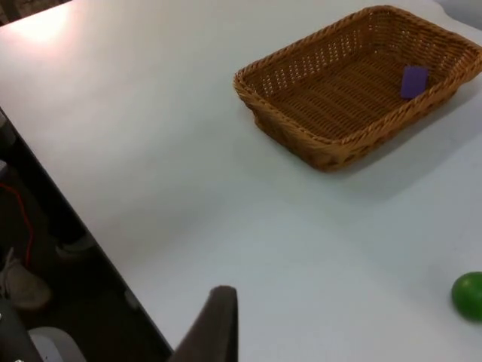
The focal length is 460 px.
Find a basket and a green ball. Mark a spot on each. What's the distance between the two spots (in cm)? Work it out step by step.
Basket: at (324, 96), depth ≈ 64.1 cm
Green ball: at (468, 286), depth ≈ 40.6 cm
Offset across the image ≈ 23.3 cm
Depth offset = 64.1 - 40.6 = 23.5 cm
Straight-line distance = sqrt(offset across the image^2 + depth offset^2) = sqrt(23.3^2 + 23.5^2) = 33.1 cm
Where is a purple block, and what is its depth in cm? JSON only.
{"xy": [416, 75], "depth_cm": 60.7}
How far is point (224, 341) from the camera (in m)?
0.083
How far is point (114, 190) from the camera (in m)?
0.555
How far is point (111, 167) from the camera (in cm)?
58.2
